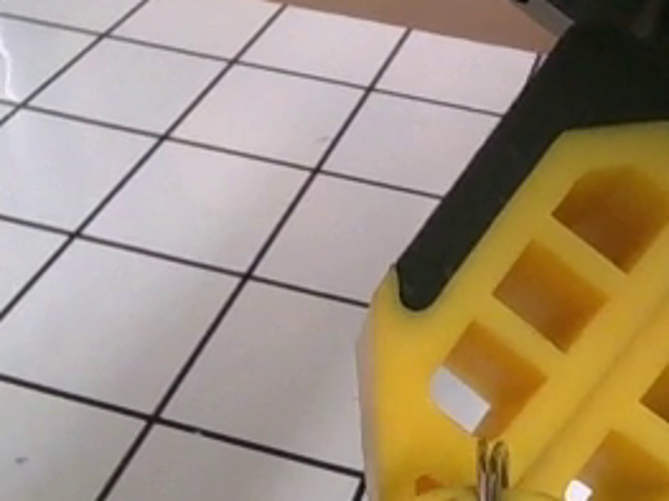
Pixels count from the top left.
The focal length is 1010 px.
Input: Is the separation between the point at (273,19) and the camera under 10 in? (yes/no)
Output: no
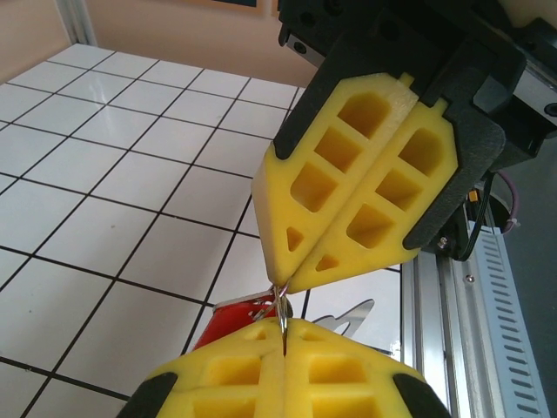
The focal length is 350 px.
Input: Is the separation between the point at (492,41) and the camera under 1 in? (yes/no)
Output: no
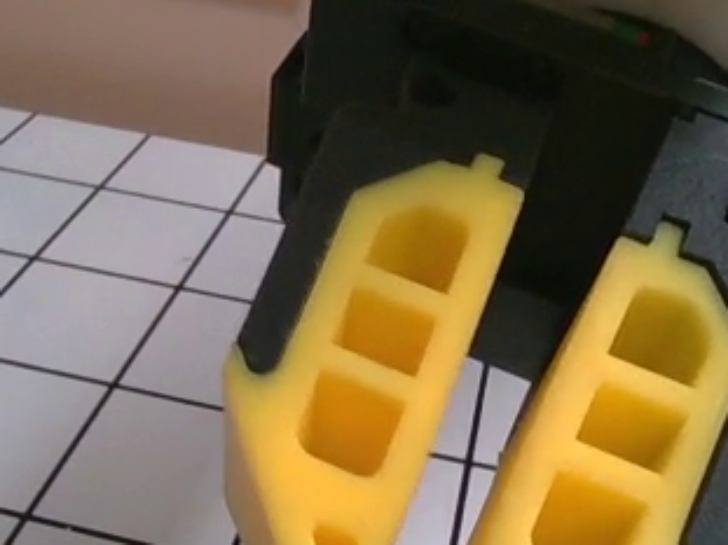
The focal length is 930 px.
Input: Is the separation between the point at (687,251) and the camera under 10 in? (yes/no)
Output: yes
